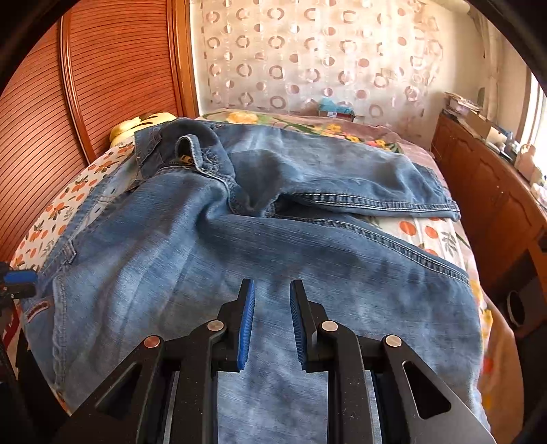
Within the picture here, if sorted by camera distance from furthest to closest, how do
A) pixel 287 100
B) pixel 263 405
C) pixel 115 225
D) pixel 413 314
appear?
1. pixel 287 100
2. pixel 115 225
3. pixel 413 314
4. pixel 263 405

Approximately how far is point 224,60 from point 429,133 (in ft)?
6.662

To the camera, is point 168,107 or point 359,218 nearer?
point 359,218

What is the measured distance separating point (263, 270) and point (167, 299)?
0.072 metres

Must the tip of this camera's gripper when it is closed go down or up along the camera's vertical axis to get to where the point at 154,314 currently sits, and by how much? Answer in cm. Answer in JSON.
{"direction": "down", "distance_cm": 2.1}

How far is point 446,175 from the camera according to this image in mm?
1202

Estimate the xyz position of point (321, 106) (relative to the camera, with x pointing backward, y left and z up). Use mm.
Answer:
(-1566, -416, 1088)

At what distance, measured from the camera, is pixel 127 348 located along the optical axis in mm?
99

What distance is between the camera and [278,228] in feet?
0.526

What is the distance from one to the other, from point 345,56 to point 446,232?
183.5cm

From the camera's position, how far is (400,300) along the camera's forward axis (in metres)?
0.129

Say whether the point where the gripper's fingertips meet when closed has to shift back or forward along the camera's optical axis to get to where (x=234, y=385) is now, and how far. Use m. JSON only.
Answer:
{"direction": "back", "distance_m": 0.034}

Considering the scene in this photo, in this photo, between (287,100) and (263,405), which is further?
(287,100)

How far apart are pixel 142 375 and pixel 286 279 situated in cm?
10.8

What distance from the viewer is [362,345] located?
0.068 metres

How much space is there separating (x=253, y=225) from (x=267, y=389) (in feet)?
0.387

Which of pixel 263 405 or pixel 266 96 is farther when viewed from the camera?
pixel 266 96

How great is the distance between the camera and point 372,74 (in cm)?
125.2

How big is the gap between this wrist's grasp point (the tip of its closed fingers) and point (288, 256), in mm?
28

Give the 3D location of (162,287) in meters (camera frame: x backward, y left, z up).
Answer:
(-0.131, 0.079, -0.040)

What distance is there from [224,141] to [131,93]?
901 millimetres

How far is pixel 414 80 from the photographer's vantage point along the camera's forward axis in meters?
1.112

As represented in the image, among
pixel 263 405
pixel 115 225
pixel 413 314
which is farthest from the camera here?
pixel 115 225

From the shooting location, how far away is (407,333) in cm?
11.1

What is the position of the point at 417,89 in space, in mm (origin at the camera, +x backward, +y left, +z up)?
(-1161, -1228, 1202)

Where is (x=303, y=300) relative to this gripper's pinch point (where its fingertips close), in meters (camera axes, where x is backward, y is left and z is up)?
(0.033, -0.013, 0.003)

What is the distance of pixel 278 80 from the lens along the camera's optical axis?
60.17 inches
